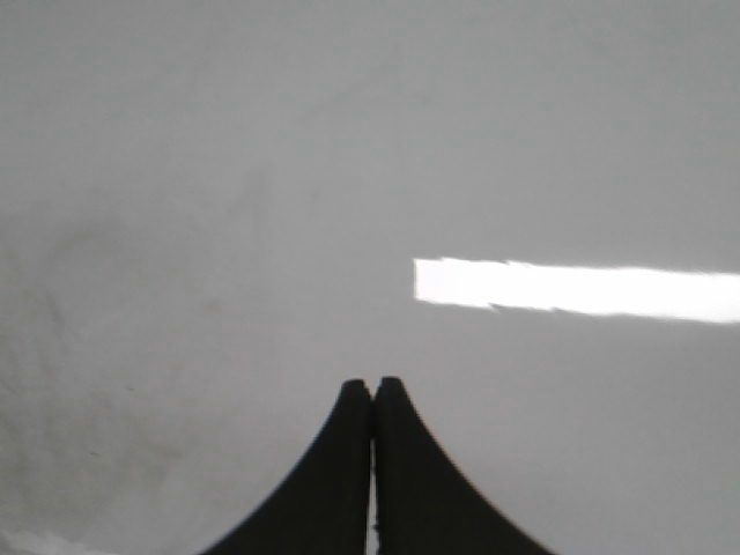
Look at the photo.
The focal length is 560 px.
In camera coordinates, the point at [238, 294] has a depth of 26.5 centimeters.
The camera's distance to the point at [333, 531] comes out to 6.5 centimeters.
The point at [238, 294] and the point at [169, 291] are 3.7 centimeters apart.
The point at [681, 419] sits 19.9 centimeters from the camera.
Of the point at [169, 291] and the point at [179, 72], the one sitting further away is the point at [179, 72].
